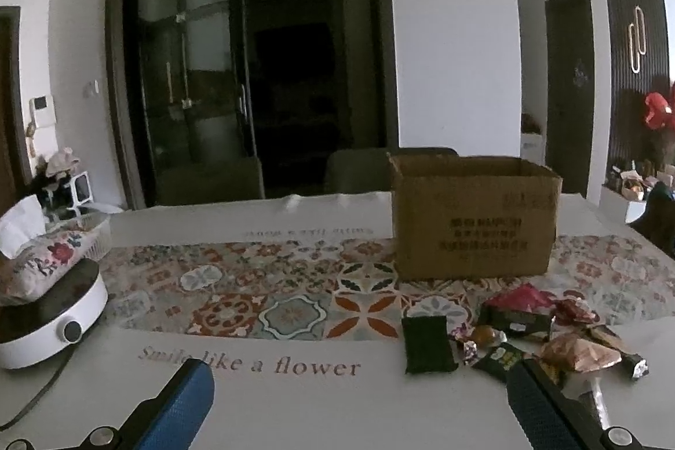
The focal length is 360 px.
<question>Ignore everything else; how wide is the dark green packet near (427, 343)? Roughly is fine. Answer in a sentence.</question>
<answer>The real width of the dark green packet near (427, 343) is roughly 5 cm.</answer>
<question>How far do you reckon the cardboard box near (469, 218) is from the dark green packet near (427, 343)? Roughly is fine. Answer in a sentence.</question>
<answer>The 3D distance between the cardboard box near (469, 218) and the dark green packet near (427, 343) comes to 18 cm.</answer>
